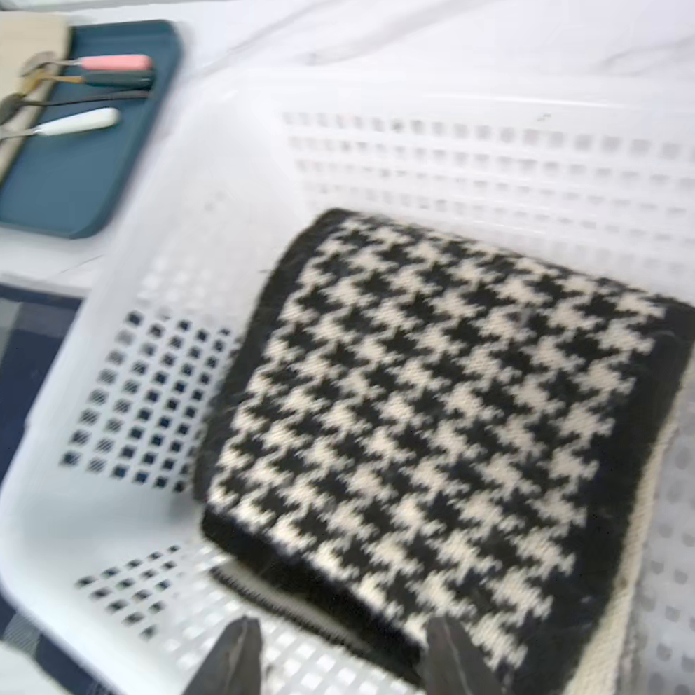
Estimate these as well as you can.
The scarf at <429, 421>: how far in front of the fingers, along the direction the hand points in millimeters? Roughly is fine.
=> 121
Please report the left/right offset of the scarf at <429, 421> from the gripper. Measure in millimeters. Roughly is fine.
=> 36 right
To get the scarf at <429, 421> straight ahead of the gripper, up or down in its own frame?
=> down
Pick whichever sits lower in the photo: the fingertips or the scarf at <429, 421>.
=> the fingertips
